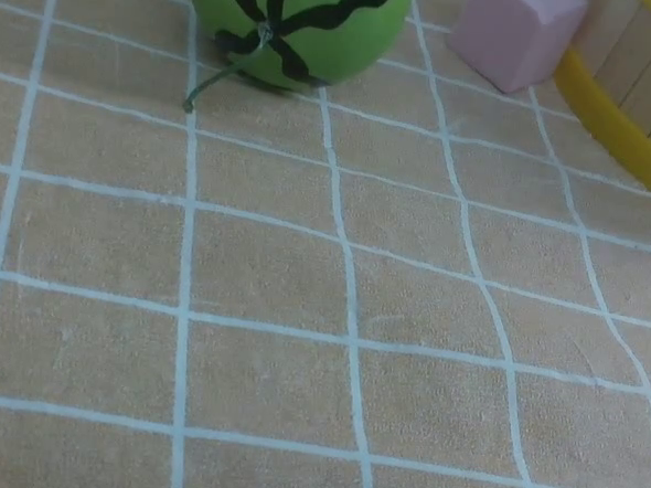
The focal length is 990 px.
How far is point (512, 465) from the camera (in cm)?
26.6
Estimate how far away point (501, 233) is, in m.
0.34
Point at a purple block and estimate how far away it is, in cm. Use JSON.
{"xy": [522, 14], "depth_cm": 38.4}
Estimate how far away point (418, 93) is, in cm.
37.9
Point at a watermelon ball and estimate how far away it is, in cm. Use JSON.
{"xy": [301, 7], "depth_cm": 29.7}
